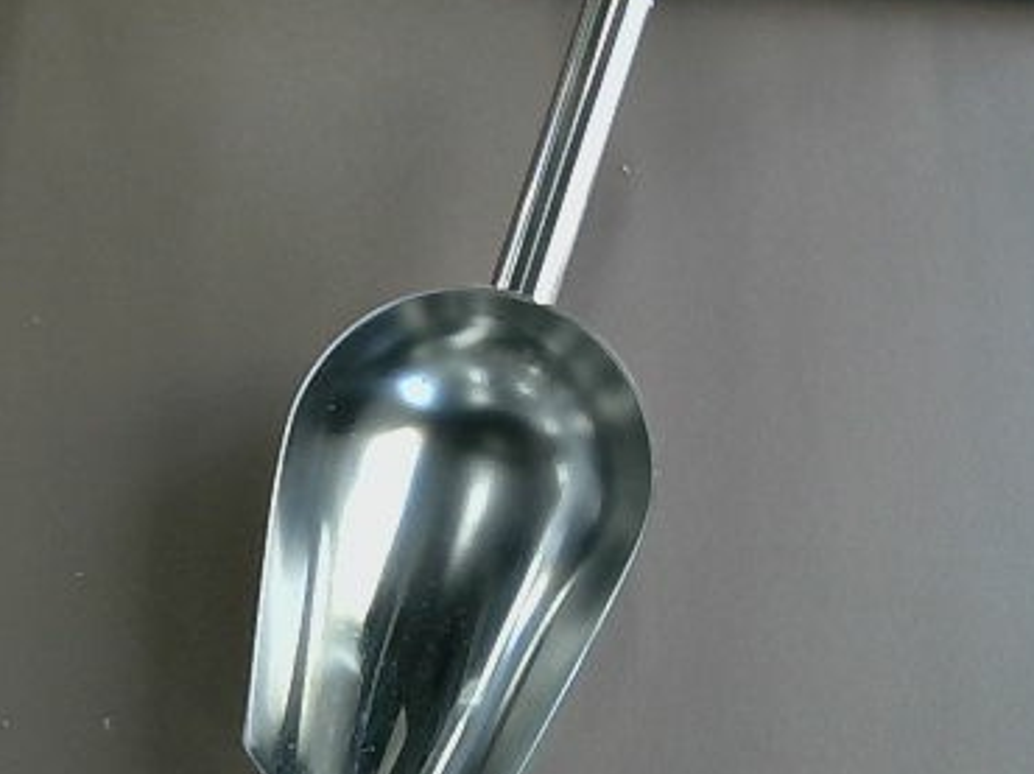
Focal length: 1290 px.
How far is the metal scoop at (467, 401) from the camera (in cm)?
33.3
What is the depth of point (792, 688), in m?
0.36
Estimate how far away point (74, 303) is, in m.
0.38
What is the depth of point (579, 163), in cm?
34.2
